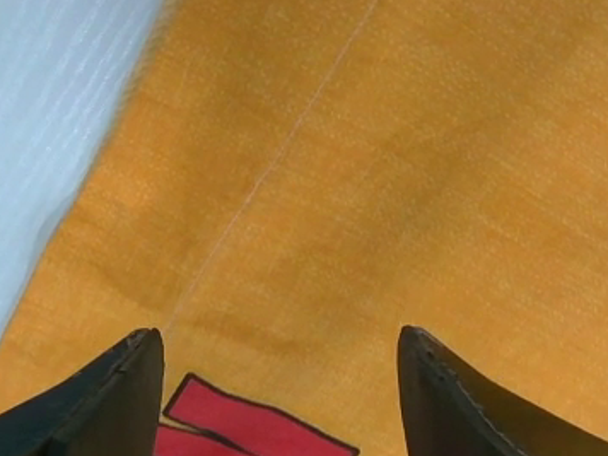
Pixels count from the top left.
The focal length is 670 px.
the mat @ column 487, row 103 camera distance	203mm.
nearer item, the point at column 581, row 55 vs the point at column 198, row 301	The point at column 581, row 55.
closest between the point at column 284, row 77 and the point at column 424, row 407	The point at column 424, row 407.
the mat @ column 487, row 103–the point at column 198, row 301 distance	113mm.
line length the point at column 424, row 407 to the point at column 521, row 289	118mm.
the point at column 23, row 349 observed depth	237mm.
